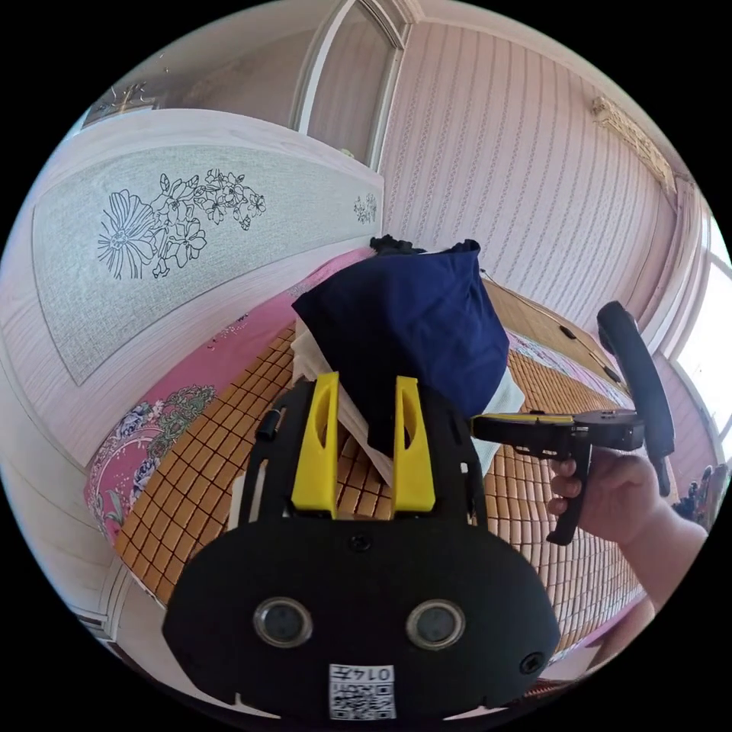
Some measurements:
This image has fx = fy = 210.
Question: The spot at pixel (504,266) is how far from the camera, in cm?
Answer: 161.3 cm

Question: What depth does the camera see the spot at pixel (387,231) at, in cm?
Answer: 174.1 cm

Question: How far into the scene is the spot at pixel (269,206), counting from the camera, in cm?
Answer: 50.9 cm

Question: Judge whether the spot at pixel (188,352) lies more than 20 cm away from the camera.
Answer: yes

